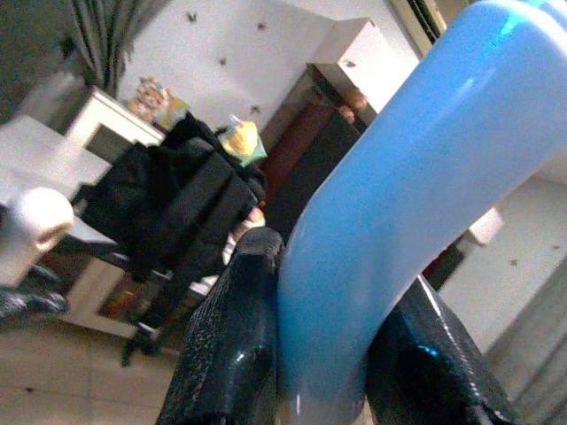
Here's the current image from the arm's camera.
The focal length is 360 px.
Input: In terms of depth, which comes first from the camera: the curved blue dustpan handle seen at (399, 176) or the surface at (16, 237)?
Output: curved blue dustpan handle seen at (399, 176)
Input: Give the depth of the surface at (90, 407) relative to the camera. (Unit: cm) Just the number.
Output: 99.5
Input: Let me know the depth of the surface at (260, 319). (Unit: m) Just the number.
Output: 0.060
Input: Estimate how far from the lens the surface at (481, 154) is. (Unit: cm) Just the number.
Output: 5.7
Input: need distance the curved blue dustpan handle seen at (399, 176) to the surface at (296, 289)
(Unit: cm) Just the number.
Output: 2.7
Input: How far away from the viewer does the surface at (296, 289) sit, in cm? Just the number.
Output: 6.5
